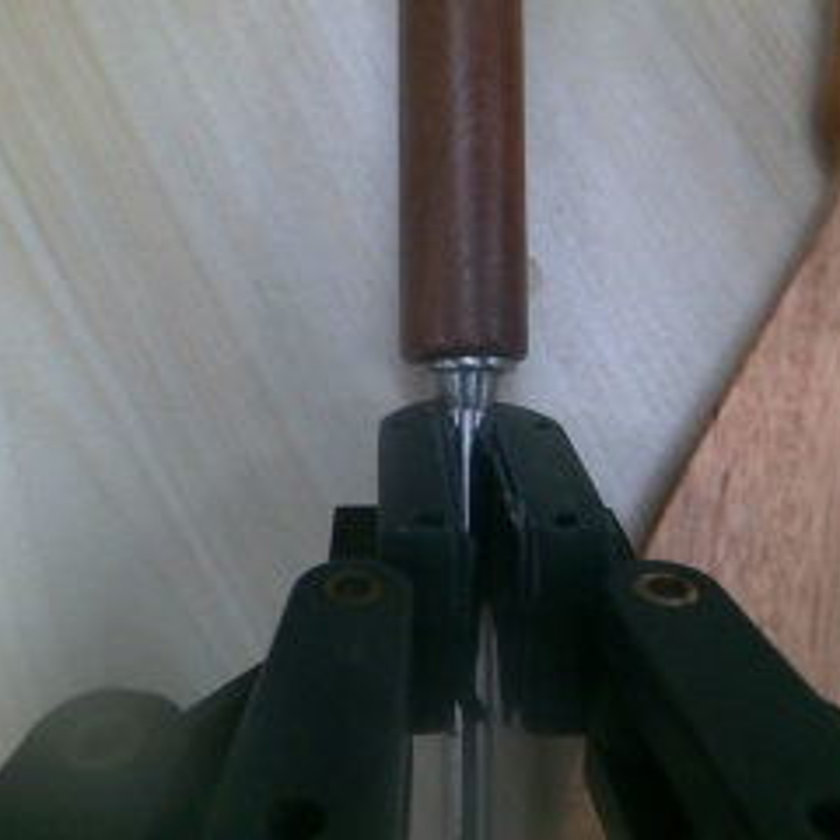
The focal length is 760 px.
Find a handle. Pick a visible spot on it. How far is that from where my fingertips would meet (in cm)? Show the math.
Where the fingertips would meet: at (457, 476), depth ≈ 11.2 cm
Handle: at (463, 211), depth ≈ 8.9 cm
Forward = object depth − fingertip depth = 8.9 − 11.2 = -2.3 cm
Right of the fingertips ≈ -0.1 cm
Down from the fingertips ≈ -3.3 cm
Distance = √(forward² + right² + down²) = √((-2.3)² + (-0.1)² + (-3.3)²) = 4.0 cm
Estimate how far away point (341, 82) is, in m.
0.119
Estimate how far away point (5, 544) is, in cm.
11.7
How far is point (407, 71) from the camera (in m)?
0.093
